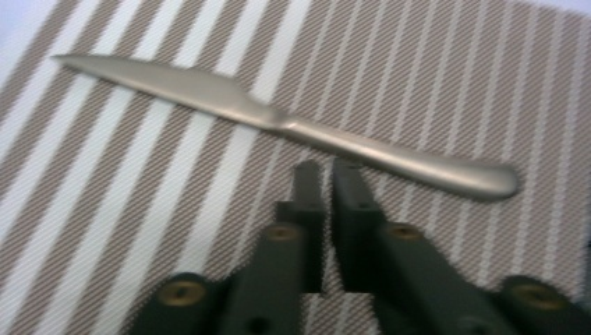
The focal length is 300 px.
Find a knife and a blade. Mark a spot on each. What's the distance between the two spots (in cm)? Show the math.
Knife: at (481, 180), depth ≈ 13.1 cm
Blade: at (200, 90), depth ≈ 14.8 cm
Difference in the image plane ≈ 13.5 cm
Depth difference = 14.8 − 13.1 = 1.7 cm
Distance = √(difference in the image plane² + depth difference²) = √(13.5² + 1.7²) = 13.6 cm
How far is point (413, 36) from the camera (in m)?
0.157
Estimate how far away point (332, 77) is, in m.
0.152
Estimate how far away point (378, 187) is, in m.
0.137
